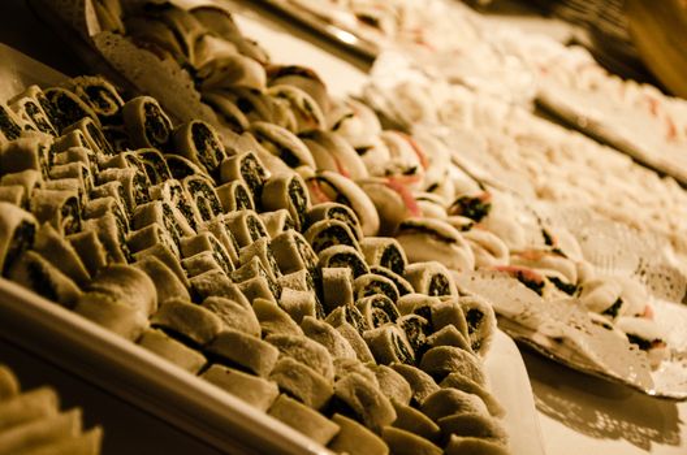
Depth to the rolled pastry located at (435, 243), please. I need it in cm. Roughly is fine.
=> 77
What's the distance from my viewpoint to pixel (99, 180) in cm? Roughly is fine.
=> 61
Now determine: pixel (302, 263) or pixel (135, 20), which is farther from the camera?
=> pixel (135, 20)
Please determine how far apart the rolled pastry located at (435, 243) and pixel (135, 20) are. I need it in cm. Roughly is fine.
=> 26
